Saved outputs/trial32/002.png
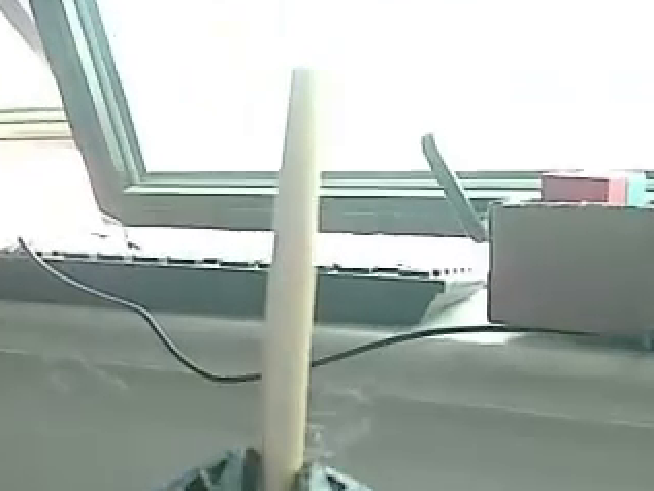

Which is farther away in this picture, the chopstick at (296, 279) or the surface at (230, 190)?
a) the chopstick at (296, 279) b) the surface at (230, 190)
b) the surface at (230, 190)
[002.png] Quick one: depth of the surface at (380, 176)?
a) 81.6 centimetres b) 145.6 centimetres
a) 81.6 centimetres
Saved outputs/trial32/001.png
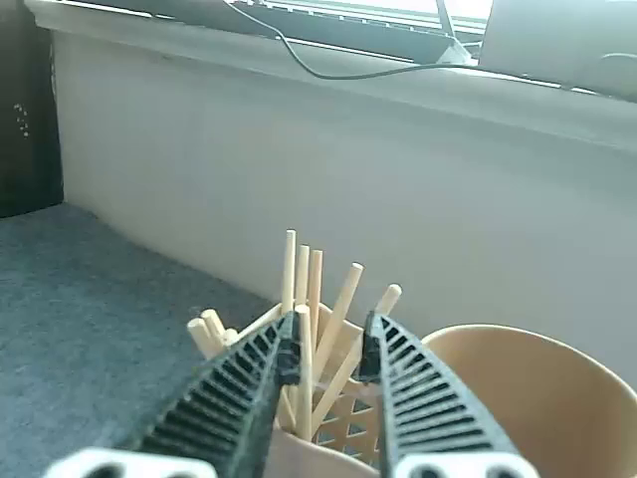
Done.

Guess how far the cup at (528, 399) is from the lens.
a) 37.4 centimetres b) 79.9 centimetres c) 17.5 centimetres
c) 17.5 centimetres
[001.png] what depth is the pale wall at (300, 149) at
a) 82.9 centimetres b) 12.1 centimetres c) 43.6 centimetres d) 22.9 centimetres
c) 43.6 centimetres
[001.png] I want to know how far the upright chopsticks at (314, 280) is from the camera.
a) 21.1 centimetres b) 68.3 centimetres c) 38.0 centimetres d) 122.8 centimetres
a) 21.1 centimetres
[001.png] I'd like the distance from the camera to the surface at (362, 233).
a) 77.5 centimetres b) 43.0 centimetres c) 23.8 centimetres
b) 43.0 centimetres
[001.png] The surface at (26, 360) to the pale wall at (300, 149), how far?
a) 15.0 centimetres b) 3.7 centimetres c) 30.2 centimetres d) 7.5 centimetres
c) 30.2 centimetres
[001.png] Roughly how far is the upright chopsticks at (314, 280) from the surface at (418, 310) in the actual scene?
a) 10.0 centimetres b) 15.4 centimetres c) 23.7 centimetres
c) 23.7 centimetres
